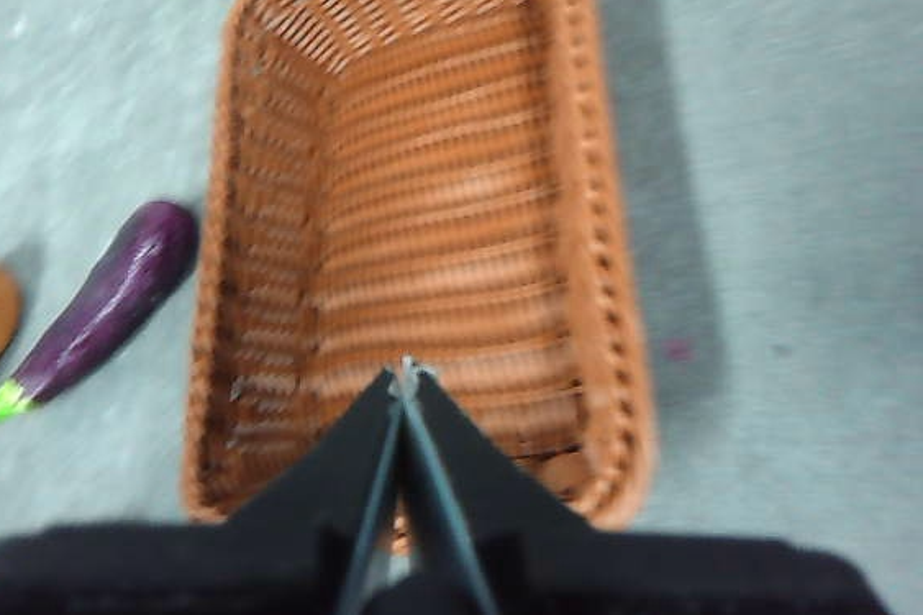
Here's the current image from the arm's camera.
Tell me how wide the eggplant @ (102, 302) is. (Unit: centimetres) roughly 3.8 centimetres
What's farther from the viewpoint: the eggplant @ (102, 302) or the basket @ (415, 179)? the eggplant
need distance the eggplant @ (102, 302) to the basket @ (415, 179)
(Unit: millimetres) roughly 198 millimetres
